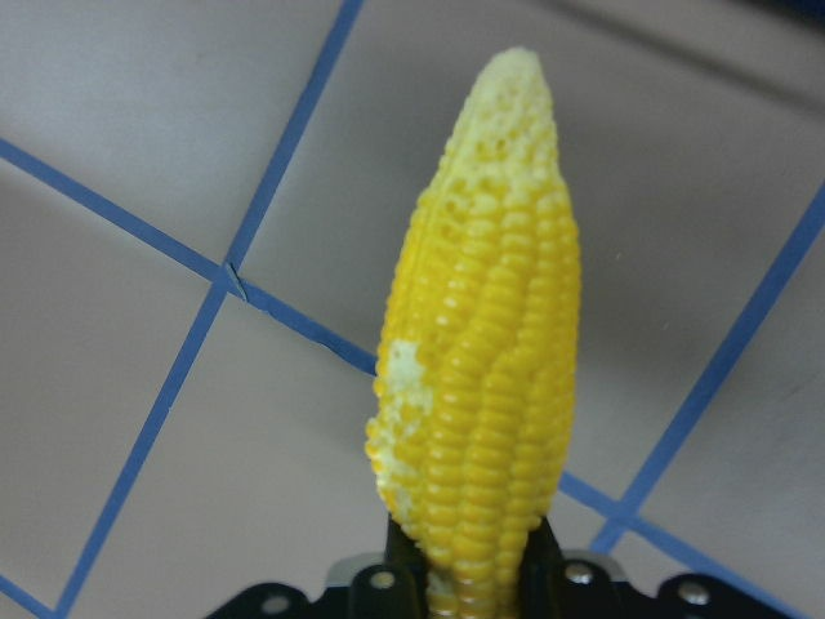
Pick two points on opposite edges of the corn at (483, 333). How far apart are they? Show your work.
True size ≈ 4.2 cm
Endpoints: (385, 319), (575, 346)
Size in pixels = √((575 - 385)² + (346 - 319)²) = 192 px
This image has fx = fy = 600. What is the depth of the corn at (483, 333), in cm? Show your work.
Distance from the camera = focal length · true size / size in pixels = 600 · 4.2 / 192 = 13.1 cm
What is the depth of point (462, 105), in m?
0.293
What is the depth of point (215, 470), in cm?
33.4
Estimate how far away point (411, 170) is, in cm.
30.0
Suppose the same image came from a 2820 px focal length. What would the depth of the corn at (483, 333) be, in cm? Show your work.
Distance from the camera = focal length · true size / size in pixels = 2820 · 4.2 / 192 = 61.7 cm
